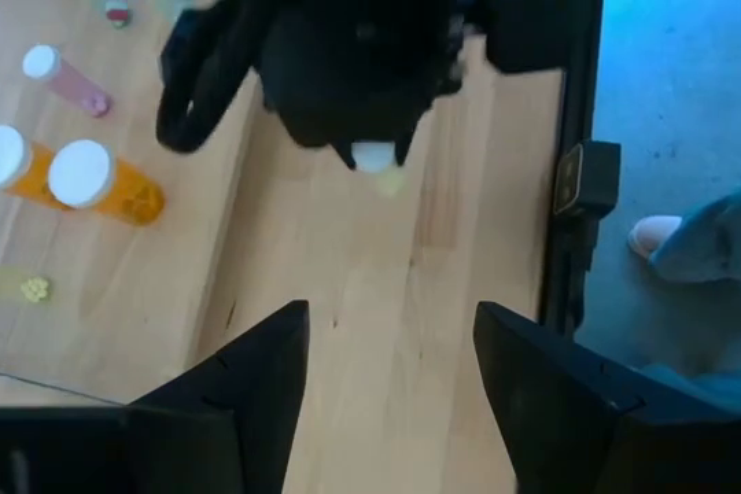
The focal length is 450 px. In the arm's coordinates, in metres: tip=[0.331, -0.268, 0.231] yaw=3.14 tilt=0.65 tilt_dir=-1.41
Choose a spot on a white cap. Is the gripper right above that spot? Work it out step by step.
White cap: pixel (83, 165)
Spot straight below the gripper: (404, 364)
Gap right in the image: about -0.202 m
Gap up in the image: about 0.124 m
Image right, in the arm's axes = (cos(yaw), sin(yaw)) = (cos(3.14), sin(3.14)) = (-1.000, 0.002)
Image up, in the arm's axes = (-sin(yaw), cos(yaw)) = (-0.002, -1.000)
Move = gap right * image right + gap up * image up = -0.202 * (-1.000, 0.002) + 0.124 * (-0.002, -1.000) = (0.202, -0.124) m
New position = tip + move = (0.331, -0.268) + (0.202, -0.124) = (0.533, -0.392) m
Length of the move = sqrt(0.202^2 + (-0.124)^2) = 0.237 m
Lined up (within 0.02 m)? 0.237 >= 0.02, so no
